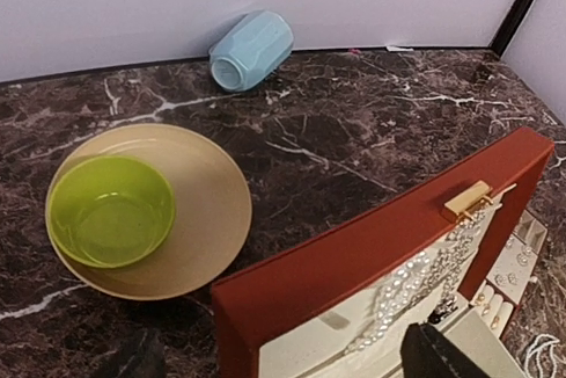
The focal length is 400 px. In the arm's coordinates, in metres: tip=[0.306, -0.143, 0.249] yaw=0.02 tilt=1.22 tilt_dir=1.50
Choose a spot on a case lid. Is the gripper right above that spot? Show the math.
Case lid: pixel (271, 298)
Spot straight below the gripper: (259, 376)
Error right in the picture: about 0.001 m
Error up in the picture: about 0.025 m
Picture right, in the arm's axes = (cos(yaw), sin(yaw)) = (cos(0.02), sin(0.02)) = (1.000, 0.020)
Picture up, in the arm's axes = (-sin(yaw), cos(yaw)) = (-0.020, 1.000)
Move = error right * picture right + error up * picture up = 0.001 * (1.000, 0.020) + 0.025 * (-0.020, 1.000) = (0.001, 0.025) m
Target = tip + move = (0.306, -0.143) + (0.001, 0.025) = (0.307, -0.118) m
Length of the move = sqrt(0.001^2 + 0.025^2) = 0.025 m
Lined up (within 0.02 m)? 0.025 >= 0.02, so no
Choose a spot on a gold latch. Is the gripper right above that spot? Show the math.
Gold latch: pixel (475, 197)
Spot straight below the gripper: (259, 376)
Error right in the picture: about 0.093 m
Error up in the picture: about 0.071 m
Picture right, in the arm's axes = (cos(yaw), sin(yaw)) = (cos(0.02), sin(0.02)) = (1.000, 0.020)
Picture up, in the arm's axes = (-sin(yaw), cos(yaw)) = (-0.020, 1.000)
Move = error right * picture right + error up * picture up = 0.093 * (1.000, 0.020) + 0.071 * (-0.020, 1.000) = (0.092, 0.073) m
Target = tip + move = (0.306, -0.143) + (0.092, 0.073) = (0.398, -0.070) m
Length of the move = sqrt(0.092^2 + 0.073^2) = 0.117 m
Lined up (within 0.02 m)? 0.117 >= 0.02, so no
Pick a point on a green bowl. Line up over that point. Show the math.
Green bowl: pixel (112, 205)
Spot straight below the gripper: (259, 376)
Error right in the picture: about -0.113 m
Error up in the picture: about 0.179 m
Picture right, in the arm's axes = (cos(yaw), sin(yaw)) = (cos(0.02), sin(0.02)) = (1.000, 0.020)
Picture up, in the arm's axes = (-sin(yaw), cos(yaw)) = (-0.020, 1.000)
Move = error right * picture right + error up * picture up = -0.113 * (1.000, 0.020) + 0.179 * (-0.020, 1.000) = (-0.117, 0.177) m
Target = tip + move = (0.306, -0.143) + (-0.117, 0.177) = (0.189, 0.034) m
Length of the move = sqrt((-0.117)^2 + 0.177^2) = 0.212 m
Lined up before the move (within 0.02 m)? 0.212 >= 0.02, so no
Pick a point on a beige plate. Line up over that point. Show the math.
Beige plate: pixel (210, 230)
Spot straight below the gripper: (259, 376)
Error right in the picture: about -0.017 m
Error up in the picture: about 0.175 m
Picture right, in the arm's axes = (cos(yaw), sin(yaw)) = (cos(0.02), sin(0.02)) = (1.000, 0.020)
Picture up, in the arm's axes = (-sin(yaw), cos(yaw)) = (-0.020, 1.000)
Move = error right * picture right + error up * picture up = -0.017 * (1.000, 0.020) + 0.175 * (-0.020, 1.000) = (-0.021, 0.175) m
Target = tip + move = (0.306, -0.143) + (-0.021, 0.175) = (0.285, 0.032) m
Length of the move = sqrt((-0.021)^2 + 0.175^2) = 0.176 m
Lined up before the move (within 0.02 m)? 0.176 >= 0.02, so no
